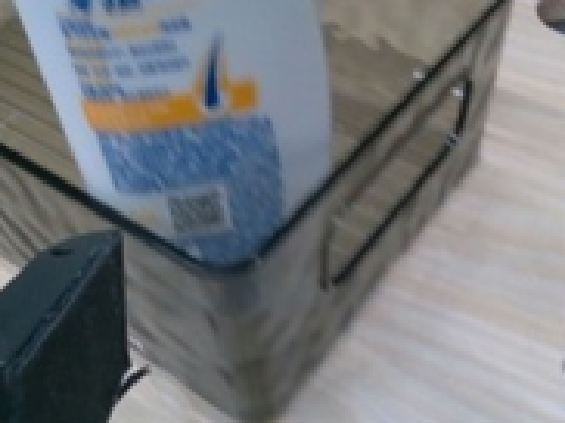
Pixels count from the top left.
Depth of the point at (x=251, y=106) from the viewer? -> 5.5 in
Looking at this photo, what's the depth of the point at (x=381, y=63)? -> 11.3 in
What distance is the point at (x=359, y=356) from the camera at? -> 8.4 in
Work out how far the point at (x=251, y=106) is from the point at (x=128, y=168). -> 1.2 in
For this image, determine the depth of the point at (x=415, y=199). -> 8.7 in
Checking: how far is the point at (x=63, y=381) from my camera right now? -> 2.9 in
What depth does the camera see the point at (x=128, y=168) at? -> 5.7 in
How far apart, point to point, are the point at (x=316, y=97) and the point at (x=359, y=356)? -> 3.9 in
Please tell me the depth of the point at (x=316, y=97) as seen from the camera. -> 5.8 in
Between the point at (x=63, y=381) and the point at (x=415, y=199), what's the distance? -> 6.4 in
